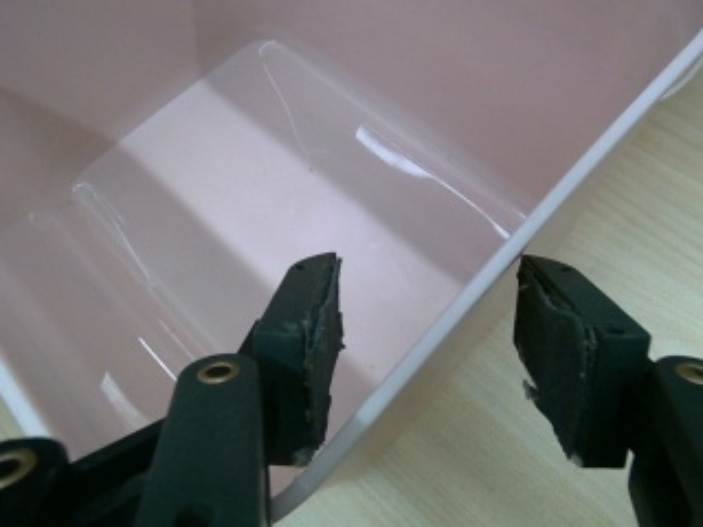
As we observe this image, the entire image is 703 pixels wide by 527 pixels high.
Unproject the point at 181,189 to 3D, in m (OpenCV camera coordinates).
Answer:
(-0.084, -0.037, 0.244)

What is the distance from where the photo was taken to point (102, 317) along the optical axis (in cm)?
22.3

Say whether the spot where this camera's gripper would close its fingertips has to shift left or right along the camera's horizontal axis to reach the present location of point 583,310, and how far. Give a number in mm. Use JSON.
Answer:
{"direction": "right", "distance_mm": 21}

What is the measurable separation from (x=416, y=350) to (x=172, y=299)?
0.603 feet

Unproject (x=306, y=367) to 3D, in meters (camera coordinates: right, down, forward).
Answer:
(-0.007, 0.016, 0.074)

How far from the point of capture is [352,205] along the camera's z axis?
22.8 cm

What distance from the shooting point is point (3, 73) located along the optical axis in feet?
0.665

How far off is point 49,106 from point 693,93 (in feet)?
1.017

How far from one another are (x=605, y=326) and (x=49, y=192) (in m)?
0.265

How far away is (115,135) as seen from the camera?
257mm

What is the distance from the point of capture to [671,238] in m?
0.202

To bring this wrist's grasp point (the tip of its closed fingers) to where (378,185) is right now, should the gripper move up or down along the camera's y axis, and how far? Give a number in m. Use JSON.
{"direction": "up", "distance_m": 0.044}

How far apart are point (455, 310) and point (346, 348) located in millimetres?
144

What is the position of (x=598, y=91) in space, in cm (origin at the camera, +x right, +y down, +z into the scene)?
(8.8, -6.1, 16.2)

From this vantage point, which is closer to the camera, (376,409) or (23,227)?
(376,409)

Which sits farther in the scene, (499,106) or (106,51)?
(106,51)

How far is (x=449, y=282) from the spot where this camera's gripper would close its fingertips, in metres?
0.099

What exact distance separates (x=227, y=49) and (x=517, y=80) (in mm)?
164

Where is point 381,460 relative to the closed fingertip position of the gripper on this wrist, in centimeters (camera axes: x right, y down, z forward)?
(-0.5, 7.0, 7.2)

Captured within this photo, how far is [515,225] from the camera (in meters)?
0.213

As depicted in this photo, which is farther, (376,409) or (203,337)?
(203,337)

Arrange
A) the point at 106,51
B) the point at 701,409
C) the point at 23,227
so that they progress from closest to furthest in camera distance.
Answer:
the point at 701,409, the point at 106,51, the point at 23,227

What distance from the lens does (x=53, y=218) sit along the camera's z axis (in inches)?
9.74

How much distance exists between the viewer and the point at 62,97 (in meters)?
0.225

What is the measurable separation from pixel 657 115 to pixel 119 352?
278 millimetres

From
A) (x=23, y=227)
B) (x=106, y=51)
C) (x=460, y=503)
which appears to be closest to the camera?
(x=460, y=503)

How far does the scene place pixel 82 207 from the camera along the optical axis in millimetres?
248
